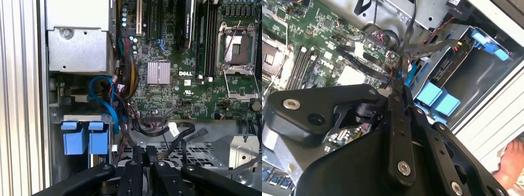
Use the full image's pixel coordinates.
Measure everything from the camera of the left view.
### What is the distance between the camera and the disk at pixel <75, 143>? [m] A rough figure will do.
0.20 m

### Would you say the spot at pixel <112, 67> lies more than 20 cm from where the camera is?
Yes

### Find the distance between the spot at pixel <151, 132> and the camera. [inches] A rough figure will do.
14 in

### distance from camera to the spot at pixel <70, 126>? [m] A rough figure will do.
0.19 m

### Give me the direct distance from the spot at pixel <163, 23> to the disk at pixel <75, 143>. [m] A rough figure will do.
0.26 m

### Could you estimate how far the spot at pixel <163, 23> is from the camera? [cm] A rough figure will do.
32 cm

